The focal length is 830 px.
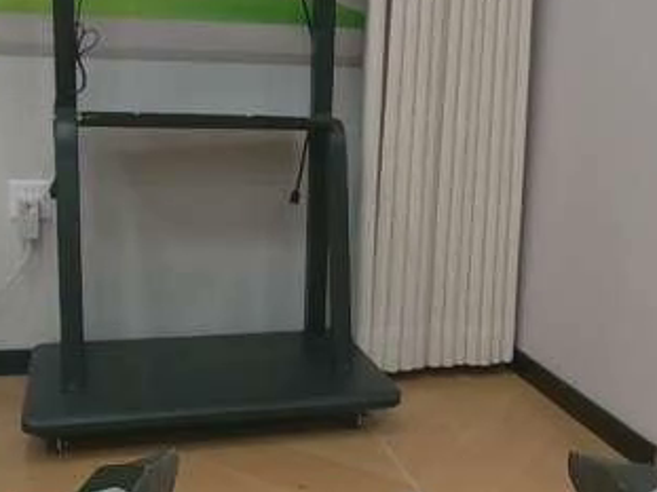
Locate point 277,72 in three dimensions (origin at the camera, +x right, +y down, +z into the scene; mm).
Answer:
(-112, -383, 1847)

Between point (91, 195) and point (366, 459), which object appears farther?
point (91, 195)

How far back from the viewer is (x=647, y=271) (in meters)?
1.498

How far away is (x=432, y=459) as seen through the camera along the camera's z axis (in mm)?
1527

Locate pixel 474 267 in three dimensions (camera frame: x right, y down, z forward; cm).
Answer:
(33.2, 4.8, 189.1)

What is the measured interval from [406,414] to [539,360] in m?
0.366

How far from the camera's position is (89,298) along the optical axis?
1.851 meters

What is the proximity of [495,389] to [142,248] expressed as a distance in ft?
2.810

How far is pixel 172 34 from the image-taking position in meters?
1.770

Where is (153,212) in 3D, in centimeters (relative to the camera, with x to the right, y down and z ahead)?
(-38.9, -7.5, 184.5)

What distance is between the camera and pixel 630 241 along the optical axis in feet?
5.072

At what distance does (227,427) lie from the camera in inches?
63.90

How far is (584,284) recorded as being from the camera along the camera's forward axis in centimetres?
169.7

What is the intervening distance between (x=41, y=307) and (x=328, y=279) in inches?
25.75

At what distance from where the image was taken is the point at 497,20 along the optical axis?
1.788 metres

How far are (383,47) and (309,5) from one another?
19.9cm

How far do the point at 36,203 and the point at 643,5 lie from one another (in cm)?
126.0

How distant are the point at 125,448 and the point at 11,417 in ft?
0.944

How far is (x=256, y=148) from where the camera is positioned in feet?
6.132

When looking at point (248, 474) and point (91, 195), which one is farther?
point (91, 195)

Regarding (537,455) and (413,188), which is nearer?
(537,455)
